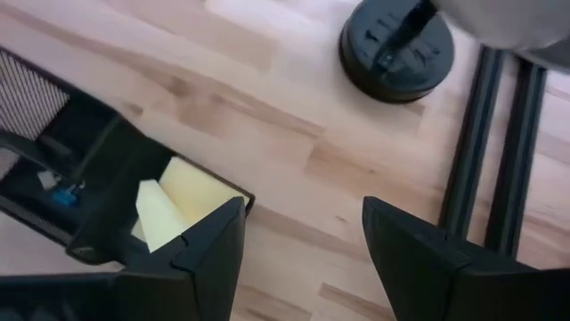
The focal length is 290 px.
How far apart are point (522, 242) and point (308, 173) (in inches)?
9.57

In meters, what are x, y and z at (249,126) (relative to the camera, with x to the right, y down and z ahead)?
(-0.034, -0.034, 0.302)

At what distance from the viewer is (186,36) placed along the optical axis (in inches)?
12.45

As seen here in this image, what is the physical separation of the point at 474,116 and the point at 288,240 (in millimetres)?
246

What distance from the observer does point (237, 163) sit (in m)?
0.29

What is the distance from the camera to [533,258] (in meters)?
0.31

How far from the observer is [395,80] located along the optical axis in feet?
0.99

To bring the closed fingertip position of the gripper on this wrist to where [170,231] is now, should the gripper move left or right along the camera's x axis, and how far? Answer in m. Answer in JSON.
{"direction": "left", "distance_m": 0.098}

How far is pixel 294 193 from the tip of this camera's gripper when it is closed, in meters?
0.18

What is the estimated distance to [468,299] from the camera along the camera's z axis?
5.7 centimetres

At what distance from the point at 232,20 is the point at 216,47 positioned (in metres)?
0.04

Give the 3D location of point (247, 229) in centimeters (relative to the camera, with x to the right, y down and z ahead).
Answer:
(-3.4, 6.7, 27.8)

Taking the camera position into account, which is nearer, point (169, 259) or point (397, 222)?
point (169, 259)

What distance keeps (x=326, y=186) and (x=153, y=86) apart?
20.5 cm

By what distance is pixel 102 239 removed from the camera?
0.775 feet

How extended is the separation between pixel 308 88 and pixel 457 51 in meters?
0.20

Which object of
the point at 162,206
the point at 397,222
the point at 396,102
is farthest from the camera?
the point at 396,102

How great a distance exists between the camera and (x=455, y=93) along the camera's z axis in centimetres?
34.2

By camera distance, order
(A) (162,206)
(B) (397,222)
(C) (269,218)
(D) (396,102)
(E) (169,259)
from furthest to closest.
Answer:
1. (D) (396,102)
2. (C) (269,218)
3. (A) (162,206)
4. (B) (397,222)
5. (E) (169,259)

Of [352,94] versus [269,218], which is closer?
[269,218]

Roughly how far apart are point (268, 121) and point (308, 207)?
0.10 m

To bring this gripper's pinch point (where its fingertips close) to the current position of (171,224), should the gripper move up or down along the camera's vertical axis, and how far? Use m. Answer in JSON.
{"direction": "down", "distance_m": 0.033}

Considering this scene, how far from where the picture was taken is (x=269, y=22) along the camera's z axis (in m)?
0.33

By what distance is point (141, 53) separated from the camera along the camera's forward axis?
305mm

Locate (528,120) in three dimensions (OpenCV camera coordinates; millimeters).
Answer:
(281, -44, 328)

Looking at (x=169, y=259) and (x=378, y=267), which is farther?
(x=378, y=267)

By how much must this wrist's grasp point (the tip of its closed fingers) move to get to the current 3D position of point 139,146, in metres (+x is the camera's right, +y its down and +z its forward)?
(-0.126, -0.029, 0.124)
